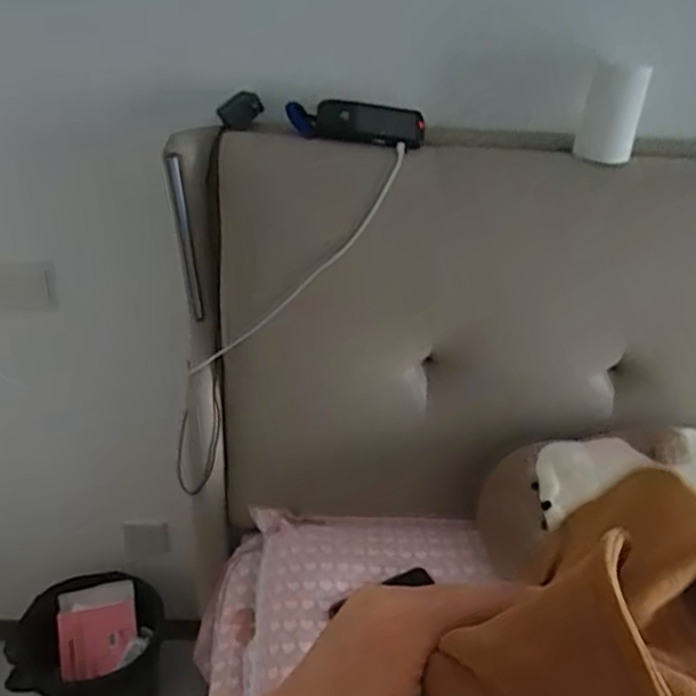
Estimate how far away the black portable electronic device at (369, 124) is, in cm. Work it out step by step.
Opposite edges: (315, 117), (425, 130)
True size ≈ 15.9 cm
Size in pixels = √((425 − 315)² + (130 − 117)²) = 111 px
Focal length ≈ 680 px
Distance from the camera = focal length × true size / size in pixels = 680 × 15.9 / 111 = 97.4 cm
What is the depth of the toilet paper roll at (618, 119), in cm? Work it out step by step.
Opposite edges: (623, 64), (598, 164)
True size ≈ 14.7 cm
Size in pixels = √((623 − 598)² + (164 − 64)²) = 103 px
Distance from the camera = focal length × true size / size in pixels = 680 × 14.7 / 103 = 97.0 cm
